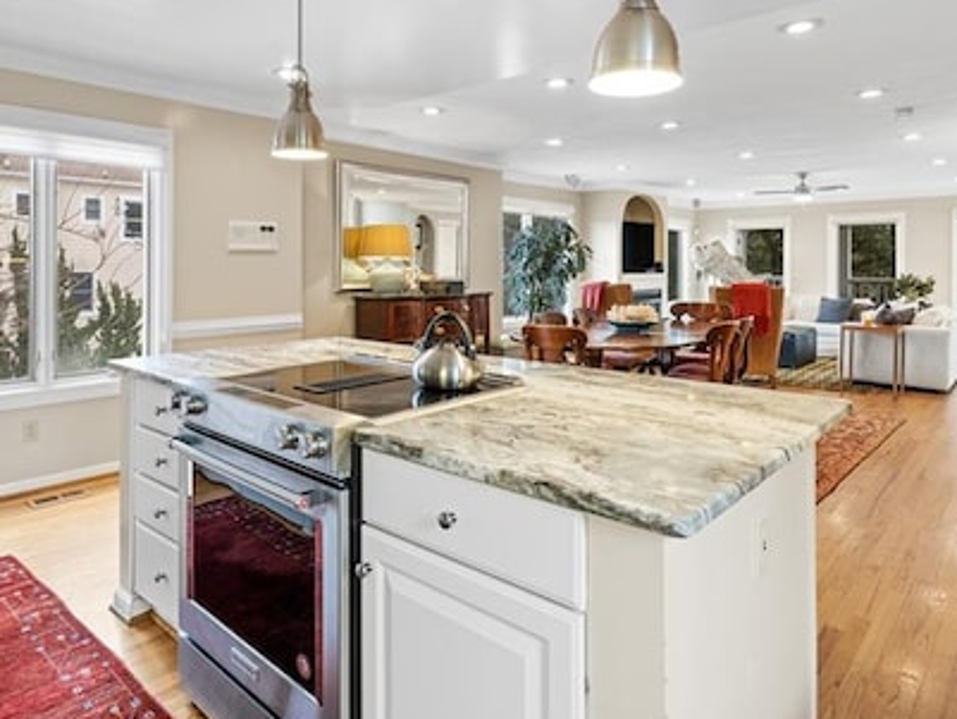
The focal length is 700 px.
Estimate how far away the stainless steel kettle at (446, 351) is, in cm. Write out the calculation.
Edges: (446, 309), (446, 393)
Actual size ~ 23.6 cm
Apparent size = 393 - 309 = 84 px
Depth = focal length * actual size / apparent size = 700 * 23.6 / 84 = 196.7 cm
